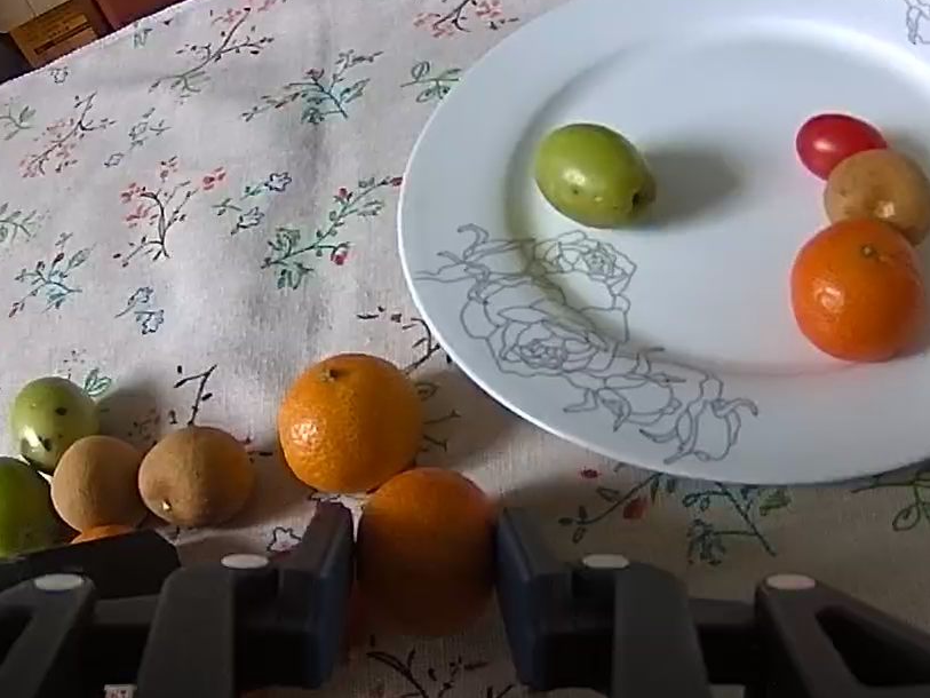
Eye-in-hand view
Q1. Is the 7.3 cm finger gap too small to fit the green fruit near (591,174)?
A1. no

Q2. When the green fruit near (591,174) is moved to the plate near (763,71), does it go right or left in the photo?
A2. right

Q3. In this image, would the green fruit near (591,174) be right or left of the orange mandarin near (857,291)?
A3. left

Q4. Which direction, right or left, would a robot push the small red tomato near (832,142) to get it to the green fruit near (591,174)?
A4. left

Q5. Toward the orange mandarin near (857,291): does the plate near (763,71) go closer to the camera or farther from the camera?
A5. closer

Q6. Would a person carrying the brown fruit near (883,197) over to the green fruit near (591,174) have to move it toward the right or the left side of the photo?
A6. left

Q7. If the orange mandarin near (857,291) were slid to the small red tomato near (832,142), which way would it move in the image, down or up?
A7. up

